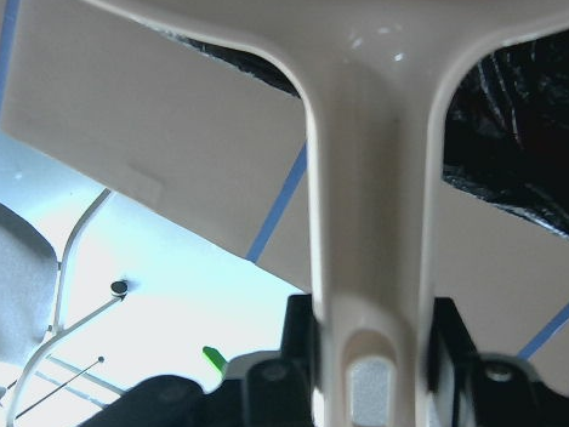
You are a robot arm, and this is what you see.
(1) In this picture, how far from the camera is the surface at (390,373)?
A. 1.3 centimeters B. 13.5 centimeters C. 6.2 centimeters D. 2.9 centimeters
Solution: B
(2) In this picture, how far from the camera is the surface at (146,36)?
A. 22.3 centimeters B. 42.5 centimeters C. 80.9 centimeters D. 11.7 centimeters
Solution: B
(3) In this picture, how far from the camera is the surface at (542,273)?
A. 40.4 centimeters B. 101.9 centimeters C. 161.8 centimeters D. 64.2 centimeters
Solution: A
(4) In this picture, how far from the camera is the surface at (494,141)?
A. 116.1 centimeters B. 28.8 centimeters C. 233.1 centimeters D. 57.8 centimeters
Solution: B
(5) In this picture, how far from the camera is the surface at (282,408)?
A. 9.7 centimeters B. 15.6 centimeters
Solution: A
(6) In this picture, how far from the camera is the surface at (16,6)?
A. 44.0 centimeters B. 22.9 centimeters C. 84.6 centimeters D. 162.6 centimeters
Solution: A
